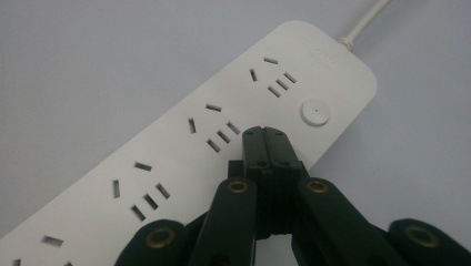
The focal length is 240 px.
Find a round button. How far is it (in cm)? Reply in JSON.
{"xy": [313, 111], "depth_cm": 11.9}
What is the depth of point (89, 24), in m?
0.171
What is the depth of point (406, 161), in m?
0.148
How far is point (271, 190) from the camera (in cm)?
7.5
